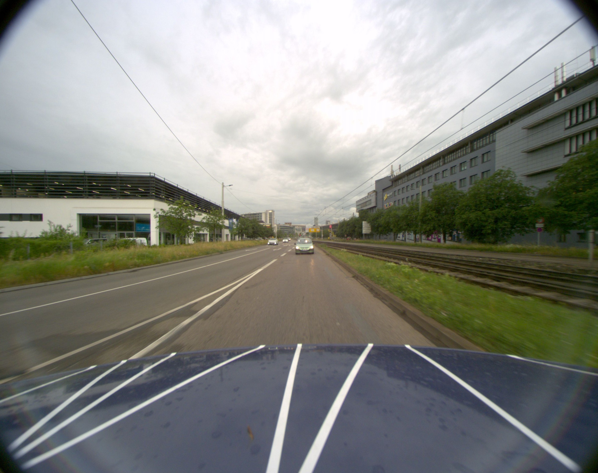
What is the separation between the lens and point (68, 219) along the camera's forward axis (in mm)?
34804

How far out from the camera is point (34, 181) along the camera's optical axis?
37.4 metres

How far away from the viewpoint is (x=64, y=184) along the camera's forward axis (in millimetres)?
37725

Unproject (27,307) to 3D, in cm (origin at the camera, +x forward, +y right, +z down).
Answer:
(605, -786, 198)

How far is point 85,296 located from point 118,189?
48144 mm

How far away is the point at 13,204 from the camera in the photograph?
34.2m

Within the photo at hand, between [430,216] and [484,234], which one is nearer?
[484,234]

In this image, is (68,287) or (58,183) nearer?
(68,287)

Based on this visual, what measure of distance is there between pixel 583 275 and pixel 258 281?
41.3 ft

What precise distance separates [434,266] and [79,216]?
49932mm

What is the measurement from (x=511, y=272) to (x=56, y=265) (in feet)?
69.0

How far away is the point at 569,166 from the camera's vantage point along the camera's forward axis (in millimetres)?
17667

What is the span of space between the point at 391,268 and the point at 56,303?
1086 cm

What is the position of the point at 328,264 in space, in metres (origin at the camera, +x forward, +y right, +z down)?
(12.15, 1.63, 1.46)

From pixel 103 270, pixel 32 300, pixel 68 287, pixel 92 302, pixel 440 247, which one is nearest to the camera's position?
pixel 92 302

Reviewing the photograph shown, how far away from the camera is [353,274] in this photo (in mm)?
8110

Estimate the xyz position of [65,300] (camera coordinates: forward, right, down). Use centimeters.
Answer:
(667, -744, 195)

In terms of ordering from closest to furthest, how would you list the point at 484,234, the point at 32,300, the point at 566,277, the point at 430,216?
1. the point at 32,300
2. the point at 566,277
3. the point at 484,234
4. the point at 430,216

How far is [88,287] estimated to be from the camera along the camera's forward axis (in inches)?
333

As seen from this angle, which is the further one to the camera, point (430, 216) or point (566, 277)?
point (430, 216)

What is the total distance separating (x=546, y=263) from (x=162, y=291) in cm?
1870

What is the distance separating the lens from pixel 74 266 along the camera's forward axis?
10.2 meters

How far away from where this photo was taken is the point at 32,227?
34.5 metres
